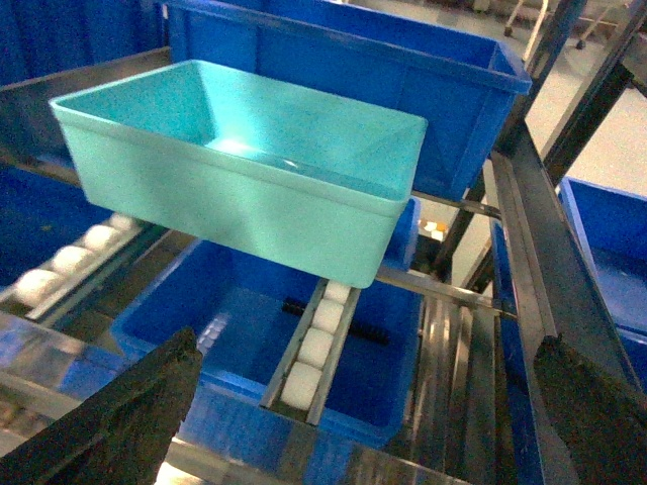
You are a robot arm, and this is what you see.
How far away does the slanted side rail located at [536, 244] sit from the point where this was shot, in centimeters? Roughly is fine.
~51 cm
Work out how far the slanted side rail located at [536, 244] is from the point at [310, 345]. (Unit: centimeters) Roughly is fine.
~33 cm
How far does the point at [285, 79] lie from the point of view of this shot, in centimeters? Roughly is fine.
~55 cm
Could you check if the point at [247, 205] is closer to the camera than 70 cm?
yes
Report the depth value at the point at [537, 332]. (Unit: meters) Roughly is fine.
~0.40 m
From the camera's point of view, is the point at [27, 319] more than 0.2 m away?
yes
